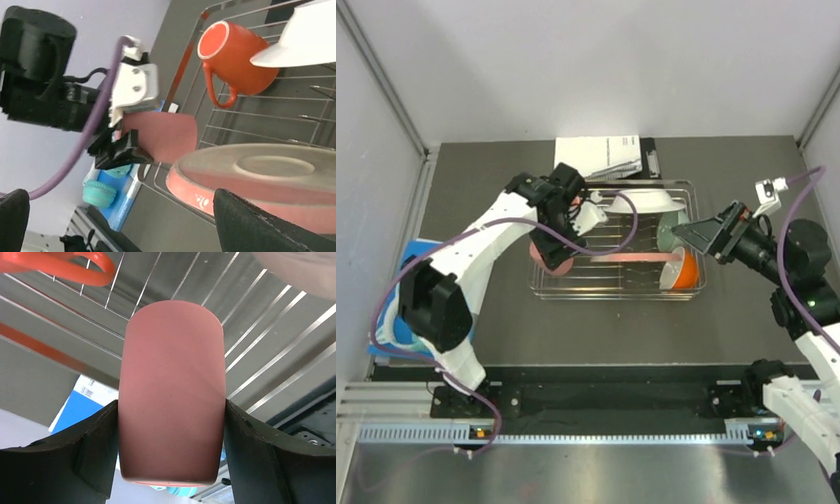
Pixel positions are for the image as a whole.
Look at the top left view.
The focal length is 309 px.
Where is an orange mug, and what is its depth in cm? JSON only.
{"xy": [235, 56], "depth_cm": 41.7}
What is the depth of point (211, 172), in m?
0.293
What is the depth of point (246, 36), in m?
0.417
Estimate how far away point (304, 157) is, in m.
0.315
